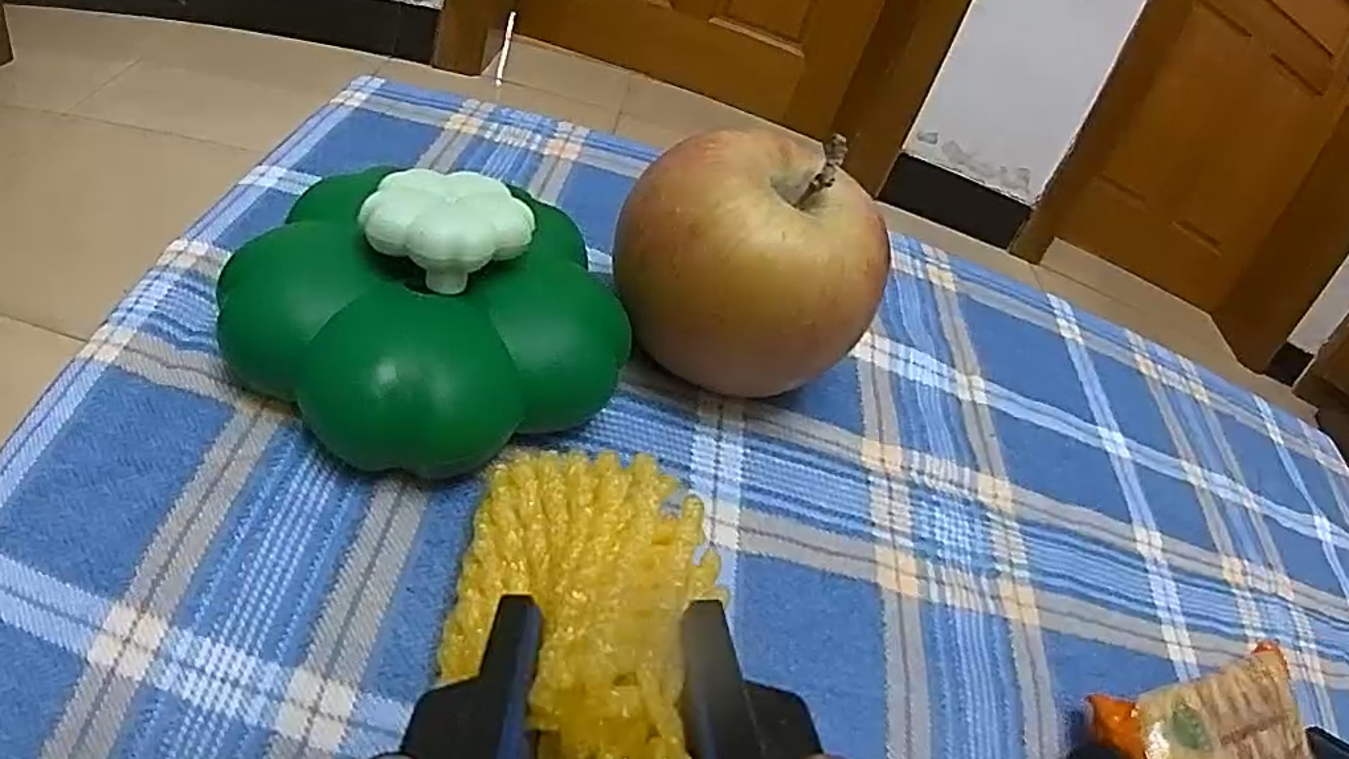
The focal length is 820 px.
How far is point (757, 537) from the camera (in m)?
0.181
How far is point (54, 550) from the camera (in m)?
0.128
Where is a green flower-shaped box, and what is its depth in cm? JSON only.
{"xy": [413, 378], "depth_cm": 15.5}
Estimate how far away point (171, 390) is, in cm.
16.3
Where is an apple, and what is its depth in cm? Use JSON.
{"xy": [751, 252], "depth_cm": 17.6}
